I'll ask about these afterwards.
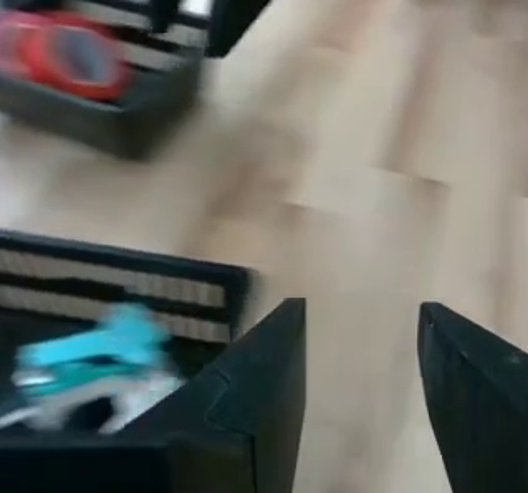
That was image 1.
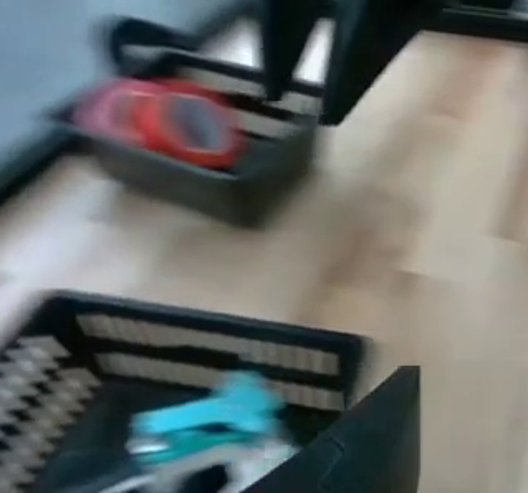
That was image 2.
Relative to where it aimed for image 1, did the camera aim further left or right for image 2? Left.
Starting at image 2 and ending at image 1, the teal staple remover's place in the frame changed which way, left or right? Left.
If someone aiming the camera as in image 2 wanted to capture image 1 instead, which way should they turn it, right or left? Right.
